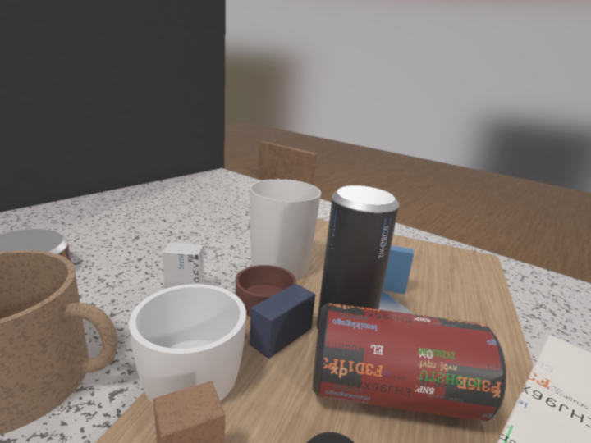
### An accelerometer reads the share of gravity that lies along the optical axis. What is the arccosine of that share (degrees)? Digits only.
68

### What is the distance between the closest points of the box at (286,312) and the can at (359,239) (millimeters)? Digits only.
4

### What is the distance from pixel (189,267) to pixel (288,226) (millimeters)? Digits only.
107

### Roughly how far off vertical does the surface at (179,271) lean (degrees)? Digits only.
0

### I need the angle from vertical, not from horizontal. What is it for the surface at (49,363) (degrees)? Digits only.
0

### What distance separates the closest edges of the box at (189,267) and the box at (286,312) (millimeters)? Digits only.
87

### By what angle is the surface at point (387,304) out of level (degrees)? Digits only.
0

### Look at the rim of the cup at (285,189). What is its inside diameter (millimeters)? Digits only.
76

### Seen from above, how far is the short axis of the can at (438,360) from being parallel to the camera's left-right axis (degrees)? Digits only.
85

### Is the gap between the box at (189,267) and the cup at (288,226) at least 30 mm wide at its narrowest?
Yes

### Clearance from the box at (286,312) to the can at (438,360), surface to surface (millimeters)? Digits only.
23

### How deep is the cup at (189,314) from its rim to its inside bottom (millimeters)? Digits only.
49

